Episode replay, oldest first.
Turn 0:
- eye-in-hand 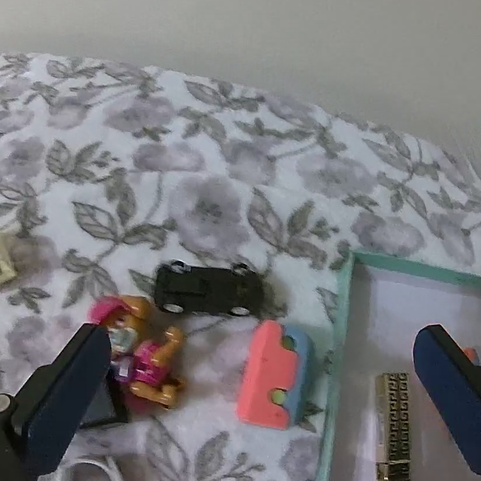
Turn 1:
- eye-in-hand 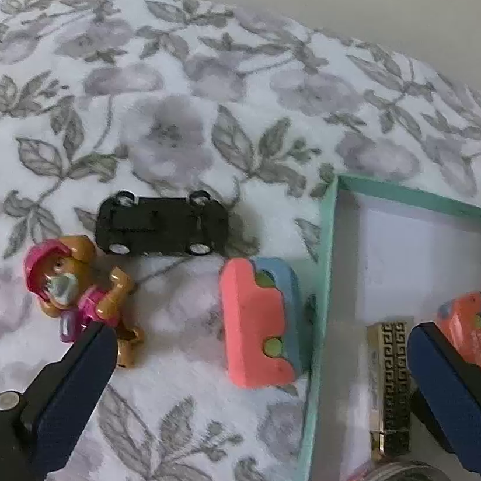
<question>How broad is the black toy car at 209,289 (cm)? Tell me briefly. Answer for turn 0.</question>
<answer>3.3 cm wide.</answer>
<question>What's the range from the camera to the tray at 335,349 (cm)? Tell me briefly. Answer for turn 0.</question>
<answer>Maybe 22.5 cm.</answer>
